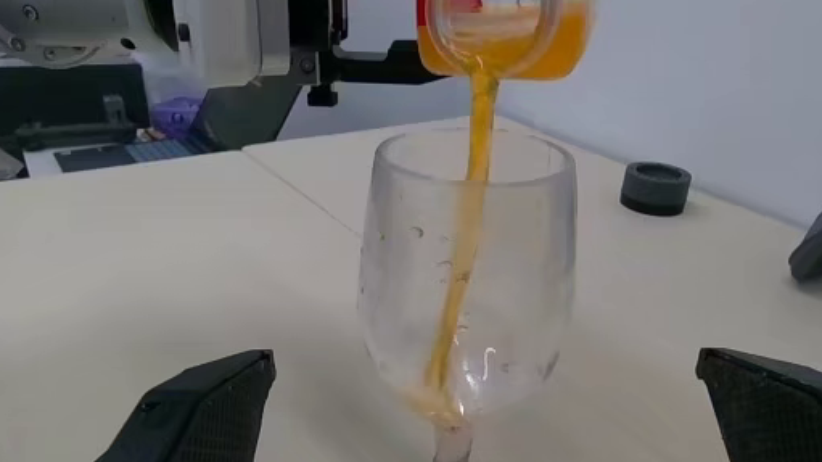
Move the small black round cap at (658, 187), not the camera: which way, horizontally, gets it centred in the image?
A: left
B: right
A
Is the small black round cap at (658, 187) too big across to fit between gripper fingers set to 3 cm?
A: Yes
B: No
A
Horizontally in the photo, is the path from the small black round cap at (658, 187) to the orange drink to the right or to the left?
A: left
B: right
A
